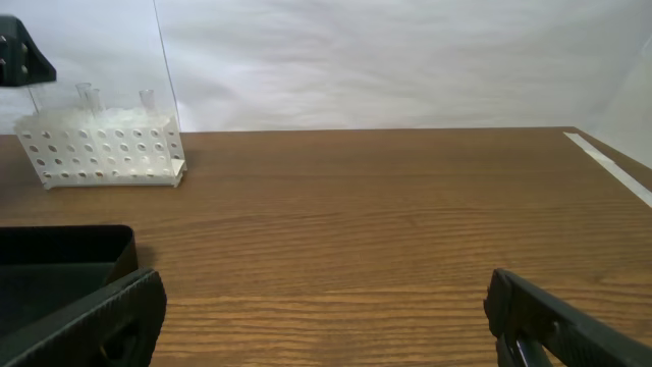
Looking at this photo, what's the depth of point (503, 184)? (Unit: millimeters) Answer in JSON.
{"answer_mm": 486}
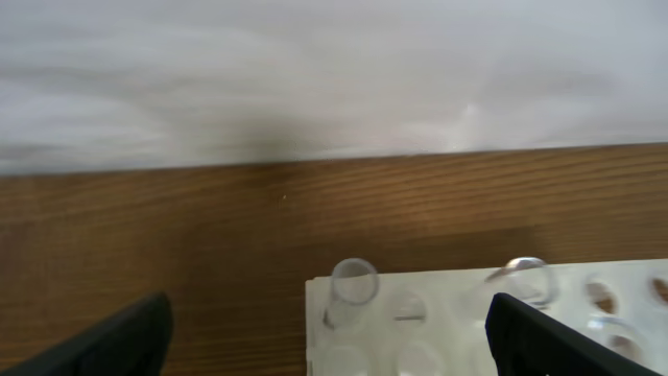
Looking at this photo, what's the depth of point (401, 308)? (Unit: millimeters) Answer in JSON.
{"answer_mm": 150}
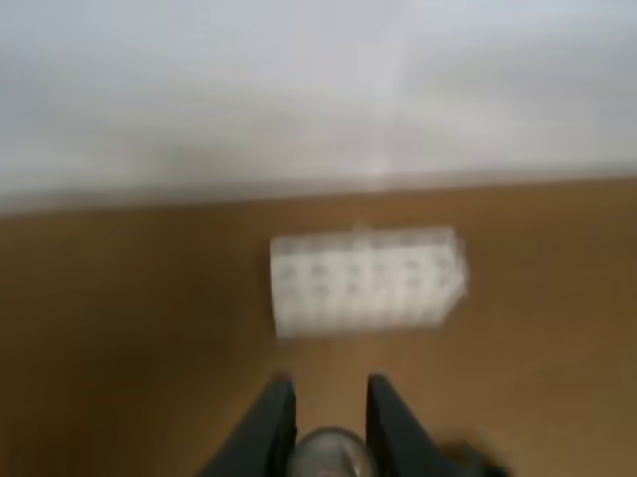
Looking at this photo, what's the depth of point (605, 93)? (Unit: millimeters) Answer in JSON.
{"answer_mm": 476}
